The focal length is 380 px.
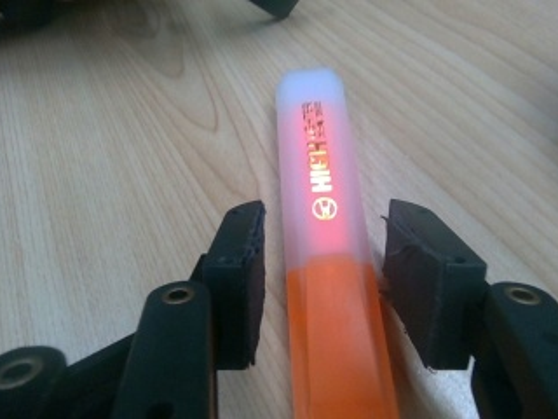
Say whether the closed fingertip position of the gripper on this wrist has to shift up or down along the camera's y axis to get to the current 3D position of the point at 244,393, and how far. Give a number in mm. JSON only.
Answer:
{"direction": "down", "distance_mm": 42}

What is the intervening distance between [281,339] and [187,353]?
54 mm

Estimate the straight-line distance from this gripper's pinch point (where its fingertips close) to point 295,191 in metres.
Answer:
0.01

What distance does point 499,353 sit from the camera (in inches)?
2.31

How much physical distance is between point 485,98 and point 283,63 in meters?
0.09

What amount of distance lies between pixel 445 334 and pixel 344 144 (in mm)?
70

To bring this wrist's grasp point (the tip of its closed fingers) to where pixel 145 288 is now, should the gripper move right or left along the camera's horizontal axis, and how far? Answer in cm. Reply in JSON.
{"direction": "left", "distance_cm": 5.5}

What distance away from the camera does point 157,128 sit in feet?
0.51

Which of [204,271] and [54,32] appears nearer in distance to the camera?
[204,271]

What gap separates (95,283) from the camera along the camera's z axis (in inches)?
4.81

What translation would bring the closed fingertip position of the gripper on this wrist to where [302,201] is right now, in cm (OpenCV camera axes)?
(-0.6, -0.9, 0.2)

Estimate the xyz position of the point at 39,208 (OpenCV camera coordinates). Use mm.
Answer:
(-87, 0, 141)

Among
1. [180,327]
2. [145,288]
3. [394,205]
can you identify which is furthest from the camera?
[145,288]

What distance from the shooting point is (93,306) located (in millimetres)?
118

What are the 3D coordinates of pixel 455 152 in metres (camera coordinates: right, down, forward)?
(0.063, -0.020, 0.131)

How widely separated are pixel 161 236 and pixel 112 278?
0.02 m

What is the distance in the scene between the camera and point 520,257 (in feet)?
0.36

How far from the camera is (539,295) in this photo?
64mm

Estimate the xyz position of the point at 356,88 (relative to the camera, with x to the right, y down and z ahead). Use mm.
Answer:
(32, -50, 154)

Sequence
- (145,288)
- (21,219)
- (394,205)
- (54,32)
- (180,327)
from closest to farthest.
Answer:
(180,327)
(394,205)
(145,288)
(21,219)
(54,32)

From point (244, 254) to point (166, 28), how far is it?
6.43 inches

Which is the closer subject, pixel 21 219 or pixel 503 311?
pixel 503 311

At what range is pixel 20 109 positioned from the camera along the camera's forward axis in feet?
0.57

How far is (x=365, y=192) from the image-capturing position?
12.7 centimetres

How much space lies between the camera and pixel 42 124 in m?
0.17

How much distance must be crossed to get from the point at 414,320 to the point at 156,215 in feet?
0.30

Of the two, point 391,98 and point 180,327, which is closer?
point 180,327
